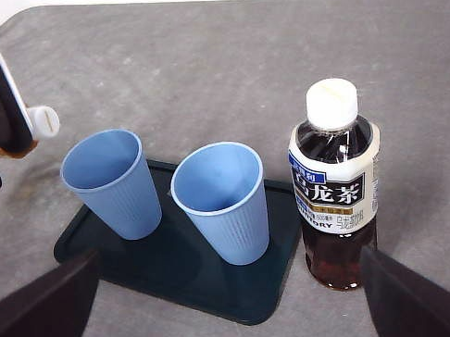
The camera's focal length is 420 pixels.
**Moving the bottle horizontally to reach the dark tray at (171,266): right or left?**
left

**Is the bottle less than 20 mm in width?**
no

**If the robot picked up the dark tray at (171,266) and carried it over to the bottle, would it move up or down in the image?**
up

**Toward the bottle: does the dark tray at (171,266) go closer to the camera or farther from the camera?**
closer

